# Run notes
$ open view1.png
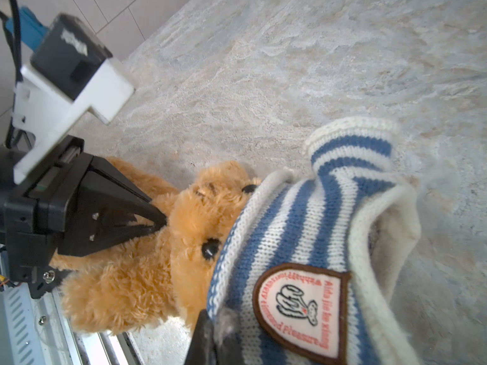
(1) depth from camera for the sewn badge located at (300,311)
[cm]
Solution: approximately 8.6 cm
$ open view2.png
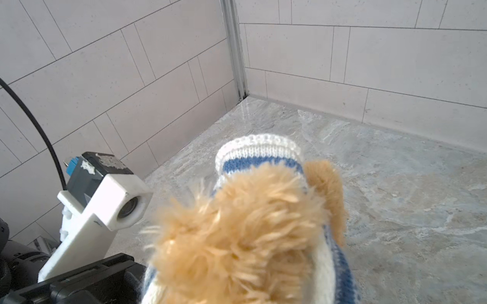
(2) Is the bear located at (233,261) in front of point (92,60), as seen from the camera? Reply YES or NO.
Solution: YES
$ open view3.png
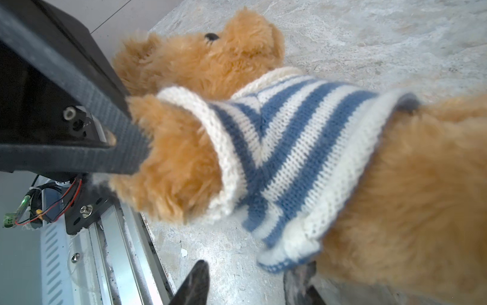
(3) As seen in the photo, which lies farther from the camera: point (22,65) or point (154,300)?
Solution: point (154,300)
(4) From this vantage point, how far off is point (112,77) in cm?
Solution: approximately 8.7 cm
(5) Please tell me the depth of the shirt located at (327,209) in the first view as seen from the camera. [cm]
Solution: approximately 11.0 cm
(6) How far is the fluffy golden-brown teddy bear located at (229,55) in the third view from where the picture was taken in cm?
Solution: approximately 13.0 cm
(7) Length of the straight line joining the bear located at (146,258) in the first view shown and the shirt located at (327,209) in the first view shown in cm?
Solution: approximately 13.6 cm
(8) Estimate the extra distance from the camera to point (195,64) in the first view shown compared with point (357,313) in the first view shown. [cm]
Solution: approximately 32.3 cm
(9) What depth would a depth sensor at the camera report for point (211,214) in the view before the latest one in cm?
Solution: approximately 8.2 cm
